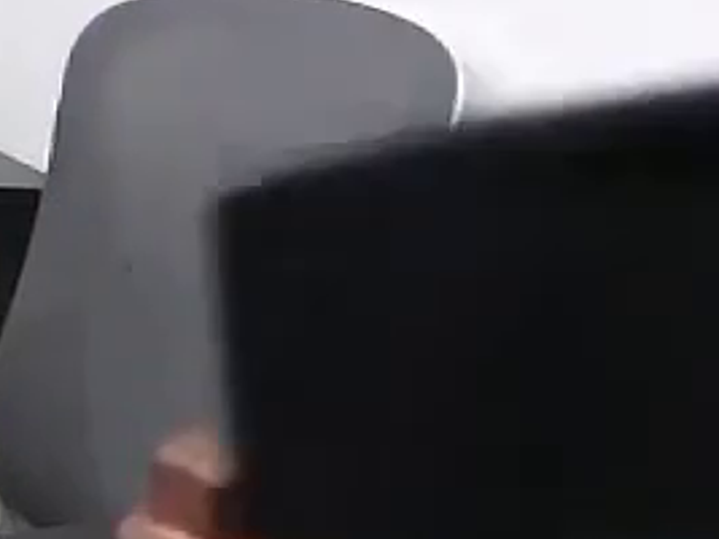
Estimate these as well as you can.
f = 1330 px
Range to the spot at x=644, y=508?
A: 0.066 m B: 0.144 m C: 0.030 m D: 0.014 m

A

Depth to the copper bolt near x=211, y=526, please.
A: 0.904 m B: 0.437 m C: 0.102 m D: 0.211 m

C

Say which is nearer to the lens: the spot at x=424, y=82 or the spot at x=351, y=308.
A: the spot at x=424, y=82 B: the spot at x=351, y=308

B

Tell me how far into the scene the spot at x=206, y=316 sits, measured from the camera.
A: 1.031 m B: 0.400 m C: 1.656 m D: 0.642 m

A

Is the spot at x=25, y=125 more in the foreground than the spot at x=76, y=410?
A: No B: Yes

A

